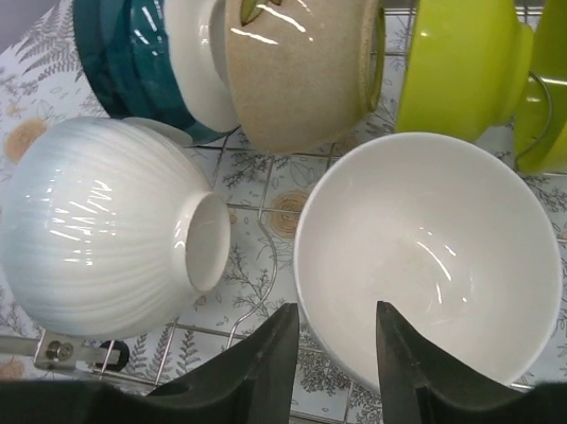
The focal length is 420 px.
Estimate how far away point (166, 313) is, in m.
0.208
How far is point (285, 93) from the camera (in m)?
0.205
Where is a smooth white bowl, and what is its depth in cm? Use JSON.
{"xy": [446, 245], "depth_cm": 21.2}
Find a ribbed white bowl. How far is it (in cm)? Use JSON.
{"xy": [97, 223], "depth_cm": 17.3}
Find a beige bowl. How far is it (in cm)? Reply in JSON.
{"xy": [303, 63], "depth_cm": 19.9}
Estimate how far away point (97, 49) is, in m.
0.213
